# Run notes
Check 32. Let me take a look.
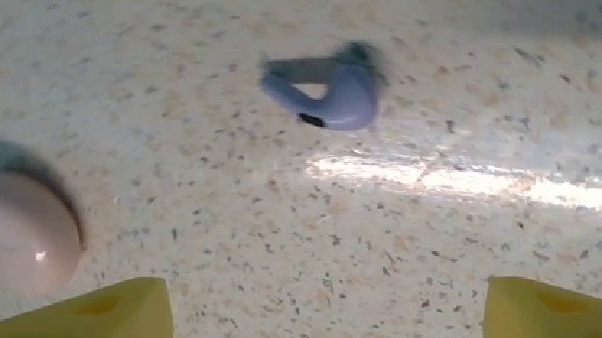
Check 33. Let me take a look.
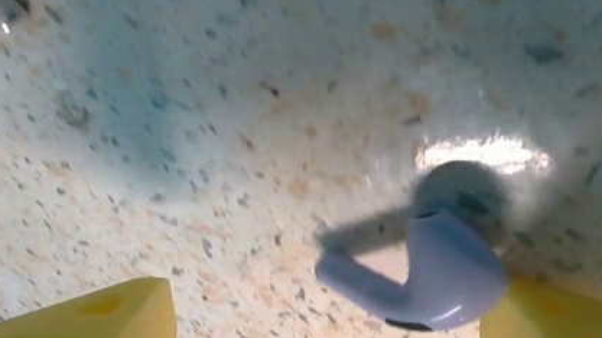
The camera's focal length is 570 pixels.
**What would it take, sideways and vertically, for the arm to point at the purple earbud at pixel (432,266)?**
right 1.6 centimeters, then up 1.1 centimeters

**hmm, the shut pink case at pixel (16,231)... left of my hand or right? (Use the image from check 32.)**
left

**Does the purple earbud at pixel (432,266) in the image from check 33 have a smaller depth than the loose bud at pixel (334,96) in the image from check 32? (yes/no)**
yes

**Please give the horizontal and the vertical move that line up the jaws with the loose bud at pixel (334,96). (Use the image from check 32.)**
right 0.2 centimeters, then up 0.9 centimeters

